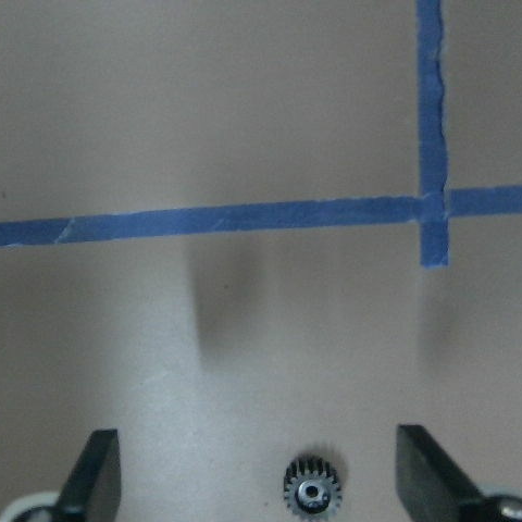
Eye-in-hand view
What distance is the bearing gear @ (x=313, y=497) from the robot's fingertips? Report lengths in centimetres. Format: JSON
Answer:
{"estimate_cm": 5.6}
